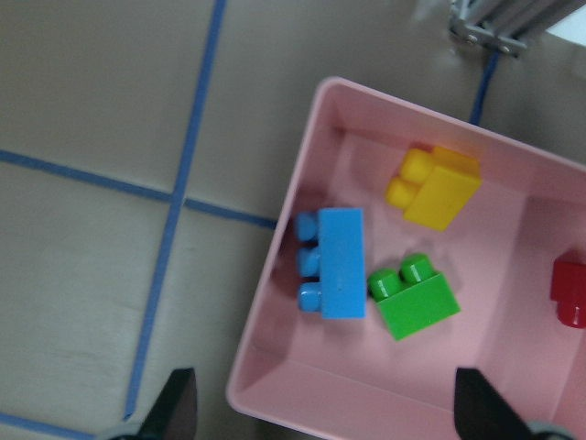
How far are the gripper fingertips from the red block located at [569, 280] in cm? No need to be exact. Say it as you would aloud.
Thirty-five centimetres
